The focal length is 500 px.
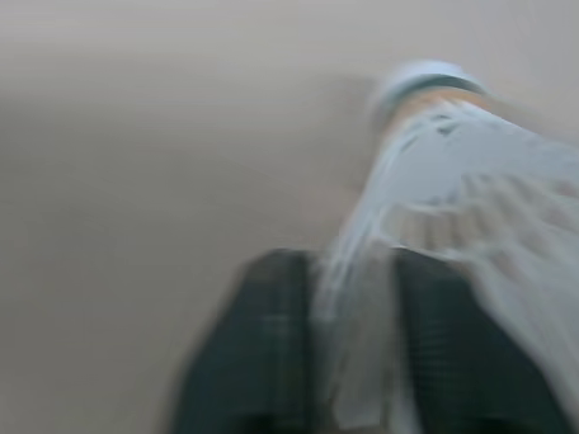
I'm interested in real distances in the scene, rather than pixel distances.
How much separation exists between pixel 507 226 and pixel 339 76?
0.205 feet

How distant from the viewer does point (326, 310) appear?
0.292 feet

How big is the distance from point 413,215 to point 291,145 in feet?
0.119

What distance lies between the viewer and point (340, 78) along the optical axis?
0.140 meters

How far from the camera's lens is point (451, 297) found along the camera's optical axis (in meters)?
0.075

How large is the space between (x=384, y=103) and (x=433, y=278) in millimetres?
62

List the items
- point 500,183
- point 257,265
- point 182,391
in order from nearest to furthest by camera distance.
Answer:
1. point 182,391
2. point 257,265
3. point 500,183

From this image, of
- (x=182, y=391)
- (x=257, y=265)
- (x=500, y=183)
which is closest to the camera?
(x=182, y=391)

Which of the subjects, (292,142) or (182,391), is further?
(292,142)

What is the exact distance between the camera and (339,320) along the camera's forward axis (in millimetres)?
90

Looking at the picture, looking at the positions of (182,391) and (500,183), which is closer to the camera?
(182,391)

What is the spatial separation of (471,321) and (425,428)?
0.053ft

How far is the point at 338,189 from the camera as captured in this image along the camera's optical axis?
0.386ft

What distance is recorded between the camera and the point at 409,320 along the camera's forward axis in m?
0.073

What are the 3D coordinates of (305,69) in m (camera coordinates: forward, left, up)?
(0.144, -0.005, 0.043)

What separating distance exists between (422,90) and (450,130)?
0.014m

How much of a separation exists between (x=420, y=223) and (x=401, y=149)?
19mm

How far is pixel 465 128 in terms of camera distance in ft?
0.389

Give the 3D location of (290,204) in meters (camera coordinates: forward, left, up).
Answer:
(0.116, 0.000, 0.003)

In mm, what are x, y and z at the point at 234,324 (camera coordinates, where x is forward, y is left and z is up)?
(70, 8, -15)

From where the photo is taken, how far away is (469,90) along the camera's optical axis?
129mm

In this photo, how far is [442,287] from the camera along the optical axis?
0.077 meters
